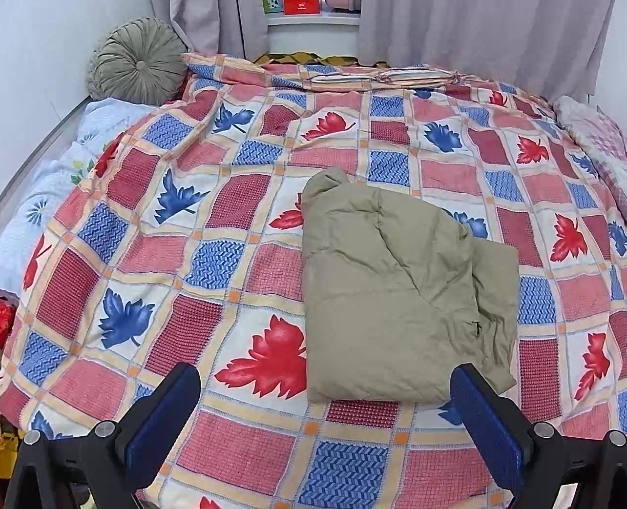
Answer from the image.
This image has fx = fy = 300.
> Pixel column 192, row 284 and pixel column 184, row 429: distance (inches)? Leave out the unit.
9.5
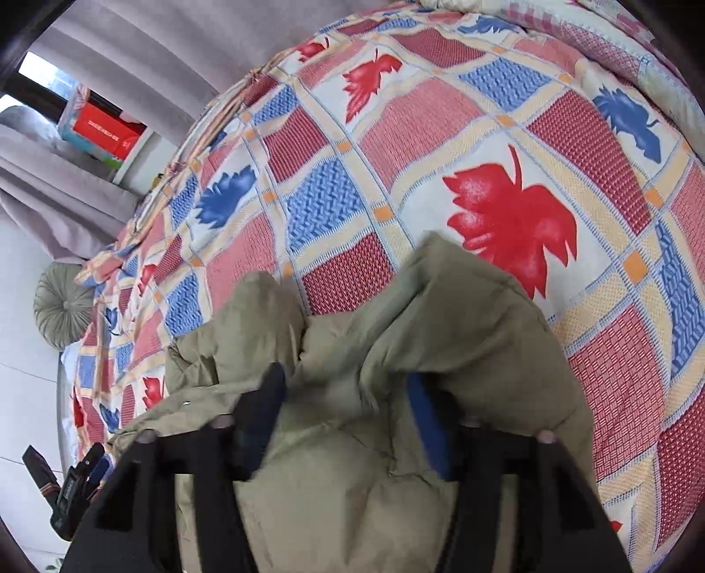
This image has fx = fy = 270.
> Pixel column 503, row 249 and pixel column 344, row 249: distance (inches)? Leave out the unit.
5.9
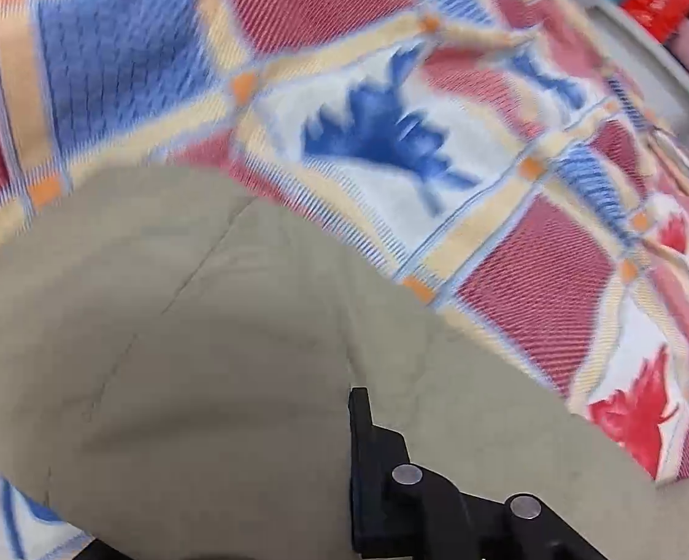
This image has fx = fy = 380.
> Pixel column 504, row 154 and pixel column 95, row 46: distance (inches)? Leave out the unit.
10.4
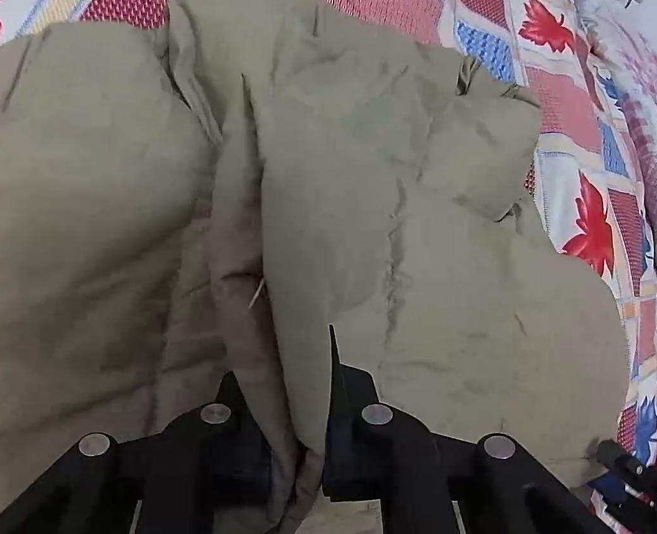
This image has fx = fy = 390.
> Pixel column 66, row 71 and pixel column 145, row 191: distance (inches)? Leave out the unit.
2.6
